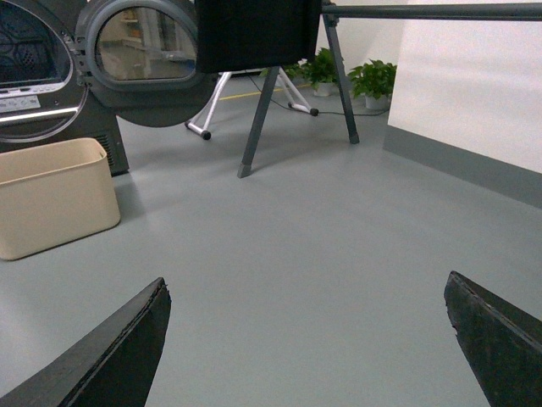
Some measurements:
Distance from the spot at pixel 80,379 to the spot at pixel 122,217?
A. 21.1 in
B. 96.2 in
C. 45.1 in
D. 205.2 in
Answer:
C.
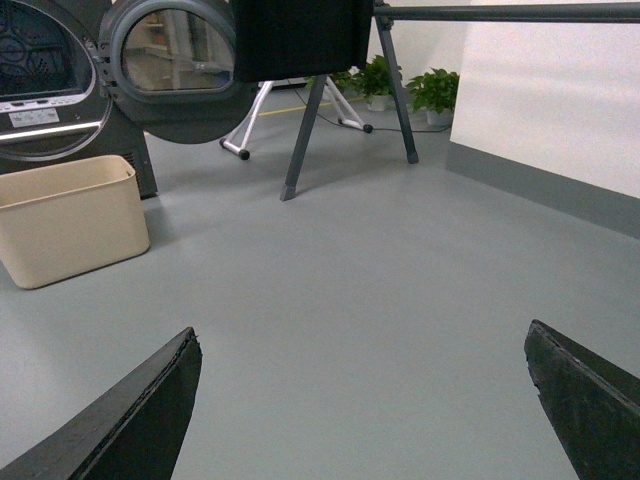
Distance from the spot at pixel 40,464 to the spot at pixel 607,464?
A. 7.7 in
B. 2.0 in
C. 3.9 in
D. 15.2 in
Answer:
C.
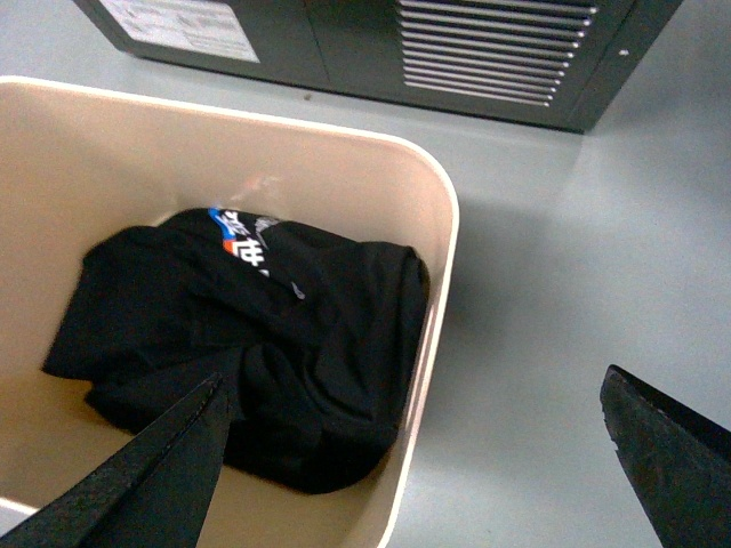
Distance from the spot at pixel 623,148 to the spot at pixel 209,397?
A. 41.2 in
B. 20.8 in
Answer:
B.
